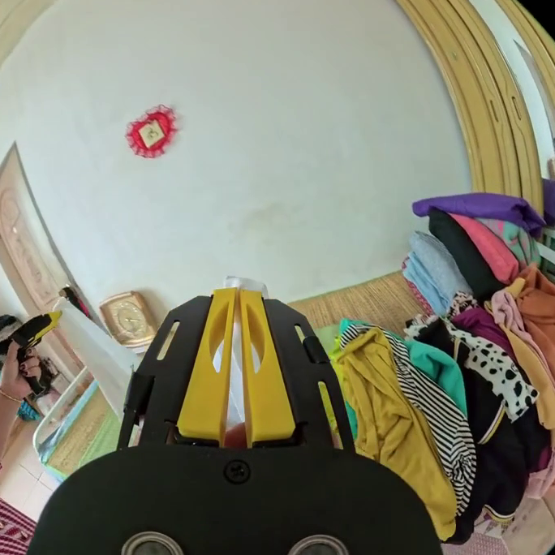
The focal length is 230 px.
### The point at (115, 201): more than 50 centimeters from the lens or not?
yes

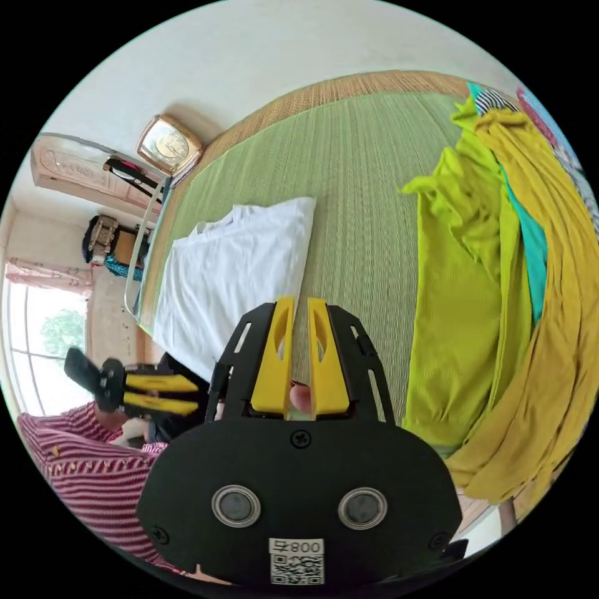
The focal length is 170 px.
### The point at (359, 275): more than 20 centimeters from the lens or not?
yes

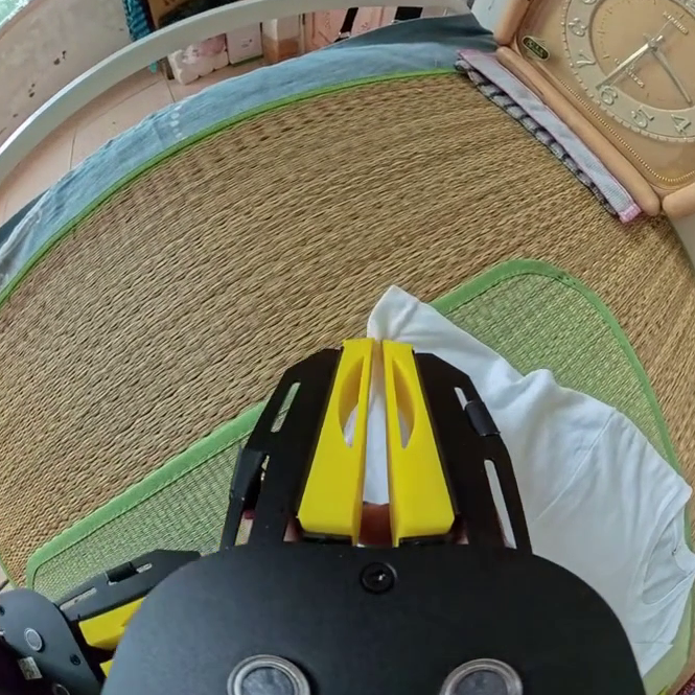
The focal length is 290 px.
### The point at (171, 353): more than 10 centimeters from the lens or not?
yes

